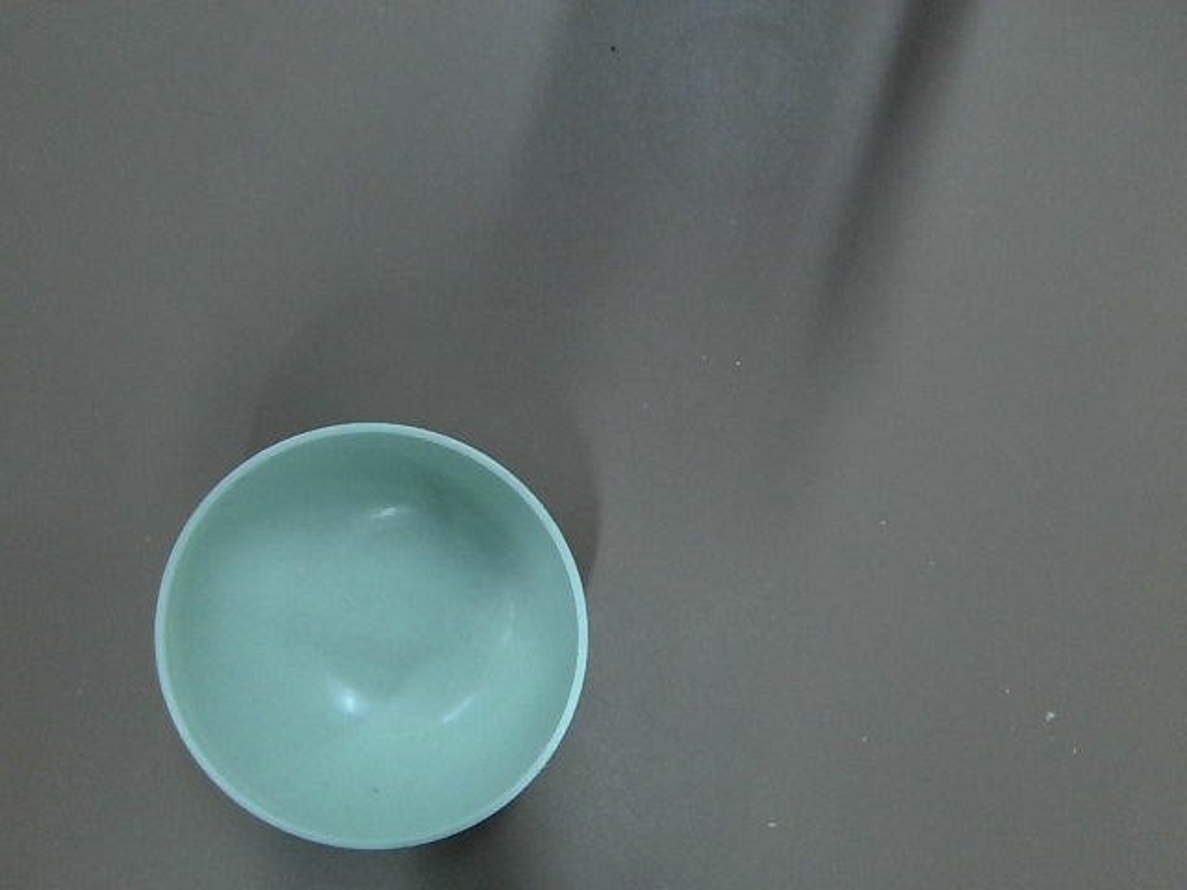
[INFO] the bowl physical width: 13.4 cm
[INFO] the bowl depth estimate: 31.5 cm
